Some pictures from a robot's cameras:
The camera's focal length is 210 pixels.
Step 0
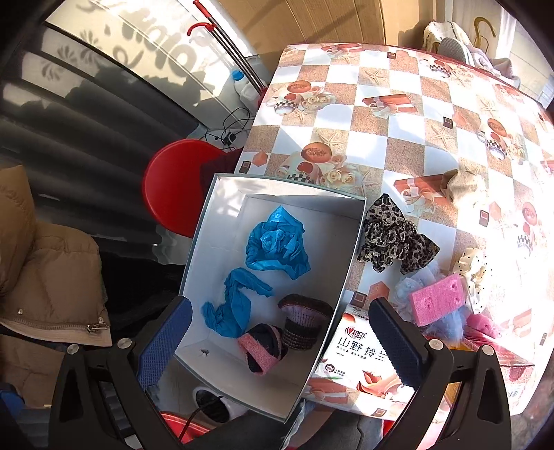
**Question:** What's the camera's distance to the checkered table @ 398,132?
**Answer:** About 0.288 m.

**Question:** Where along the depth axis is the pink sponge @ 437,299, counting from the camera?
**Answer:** About 0.189 m.

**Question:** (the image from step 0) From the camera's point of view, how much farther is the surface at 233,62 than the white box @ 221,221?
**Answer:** About 0.553 m.

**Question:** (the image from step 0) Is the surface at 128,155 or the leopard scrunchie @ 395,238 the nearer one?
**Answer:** The leopard scrunchie @ 395,238.

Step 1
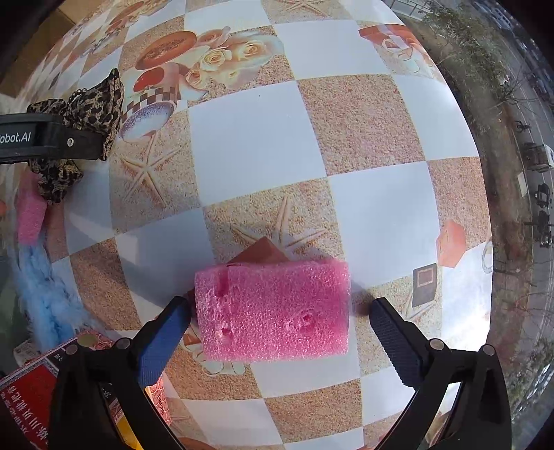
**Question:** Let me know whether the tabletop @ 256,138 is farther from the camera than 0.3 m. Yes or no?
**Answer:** No.

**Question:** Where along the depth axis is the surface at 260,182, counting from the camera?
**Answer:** About 0.122 m.

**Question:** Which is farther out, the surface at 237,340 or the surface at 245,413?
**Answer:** The surface at 245,413.

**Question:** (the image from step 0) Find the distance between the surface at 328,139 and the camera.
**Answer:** About 0.334 m.

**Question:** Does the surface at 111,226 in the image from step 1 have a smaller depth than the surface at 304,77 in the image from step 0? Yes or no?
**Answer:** Yes.

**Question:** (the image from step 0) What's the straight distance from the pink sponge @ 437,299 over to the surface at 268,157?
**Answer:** About 0.347 m.

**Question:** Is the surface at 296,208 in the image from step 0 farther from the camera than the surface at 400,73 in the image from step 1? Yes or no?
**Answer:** Yes.

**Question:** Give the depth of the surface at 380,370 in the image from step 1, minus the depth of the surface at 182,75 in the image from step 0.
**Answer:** -0.562 m.

